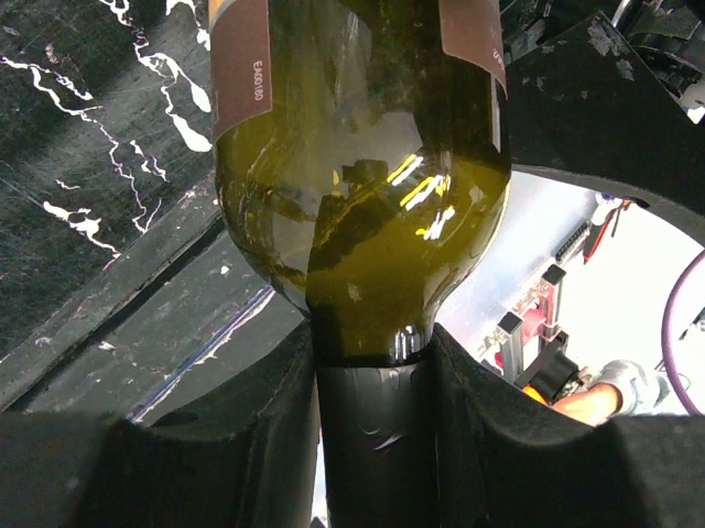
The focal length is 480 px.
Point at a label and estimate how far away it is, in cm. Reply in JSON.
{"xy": [473, 39], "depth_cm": 9.8}
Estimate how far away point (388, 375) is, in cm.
10.5
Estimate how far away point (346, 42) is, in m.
0.090
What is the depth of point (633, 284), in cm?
108.4
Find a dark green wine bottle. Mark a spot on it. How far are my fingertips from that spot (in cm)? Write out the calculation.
Where the fingertips would meet: pixel (373, 325), depth ≈ 14.9 cm
Dark green wine bottle: pixel (361, 153), depth ≈ 9.1 cm
Forward = object depth - fingertip depth = 9.1 - 14.9 = -5.8 cm
Right of the fingertips ≈ -0.1 cm
Down from the fingertips ≈ -4.0 cm
Straight-line distance = sqrt(forward^2 + right^2 + down^2) = sqrt((-5.8)^2 + (-0.1)^2 + (-4.0)^2) = 7.0 cm
